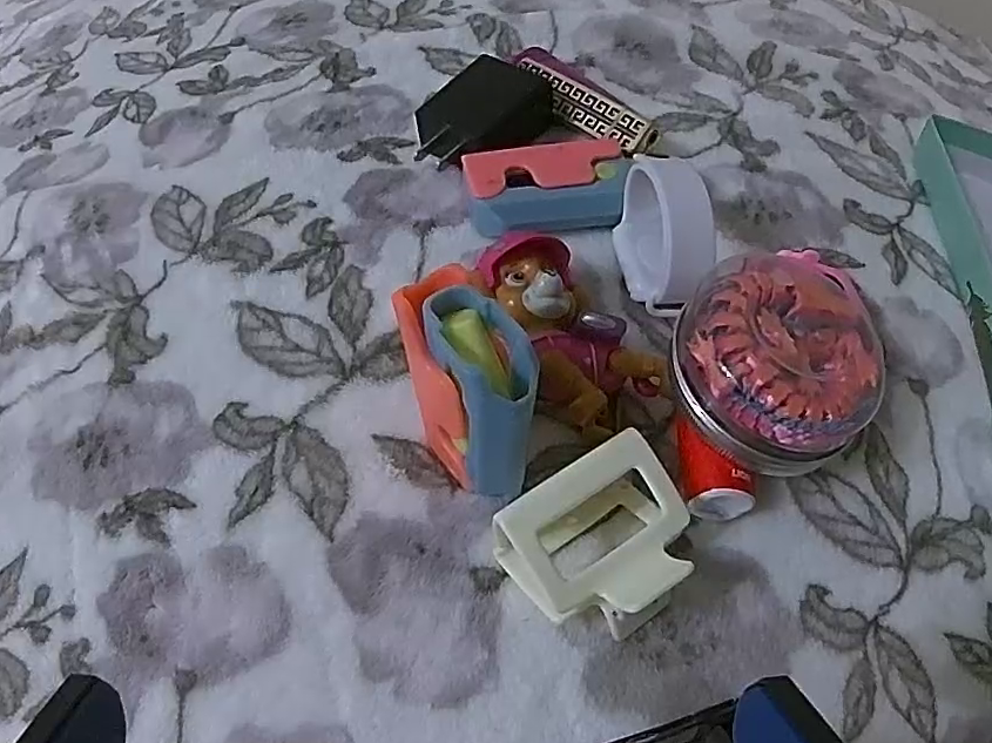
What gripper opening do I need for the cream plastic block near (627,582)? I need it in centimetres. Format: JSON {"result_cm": 5.3}
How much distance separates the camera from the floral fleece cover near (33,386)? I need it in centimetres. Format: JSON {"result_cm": 27.2}
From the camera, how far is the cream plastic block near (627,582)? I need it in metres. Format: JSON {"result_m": 0.197}
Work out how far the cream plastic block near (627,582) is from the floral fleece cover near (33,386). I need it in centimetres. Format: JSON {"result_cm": 24.5}
